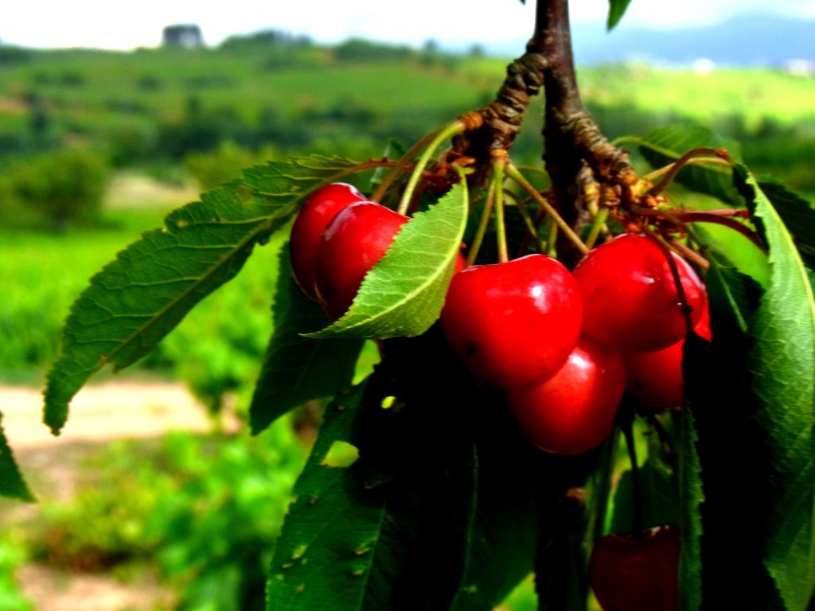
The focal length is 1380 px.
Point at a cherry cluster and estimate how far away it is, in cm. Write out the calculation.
Location: (532, 316)
Opposite edges: (290, 241), (681, 365)
Size in the image = √((681 - 290)² + (365 - 241)²) = 410 px
True size ≈ 6.9 cm
Depth = focal length × true size / size in the image = 1380 × 6.9 / 410 = 23.2 cm
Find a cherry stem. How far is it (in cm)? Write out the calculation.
Location: (633, 475)
Opposite edges: (626, 408), (640, 535)
Size in the image = √((640 - 626)² + (535 - 408)²) = 128 px
True size ≈ 2.4 cm
Depth = focal length × true size / size in the image = 1380 × 2.4 / 128 = 25.9 cm
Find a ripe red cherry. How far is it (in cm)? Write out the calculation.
Location: (512, 319)
Opposite edges: (446, 334), (581, 306)
Size in the image = √((581 - 446)² + (334 - 306)²) = 138 px
True size ≈ 2.3 cm
Depth = focal length × true size / size in the image = 1380 × 2.3 / 138 = 23.0 cm
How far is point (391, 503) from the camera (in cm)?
24.4
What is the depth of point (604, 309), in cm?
23.4
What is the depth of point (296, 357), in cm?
29.0
